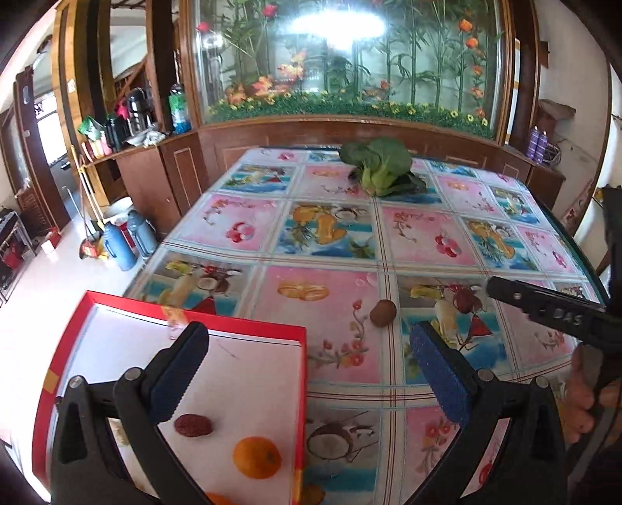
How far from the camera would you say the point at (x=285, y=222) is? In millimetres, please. 334
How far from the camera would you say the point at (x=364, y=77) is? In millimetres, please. 942
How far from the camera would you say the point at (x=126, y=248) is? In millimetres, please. 1247
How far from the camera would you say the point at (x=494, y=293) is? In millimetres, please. 151
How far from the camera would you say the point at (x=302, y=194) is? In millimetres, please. 394
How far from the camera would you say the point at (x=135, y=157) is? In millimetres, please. 1040
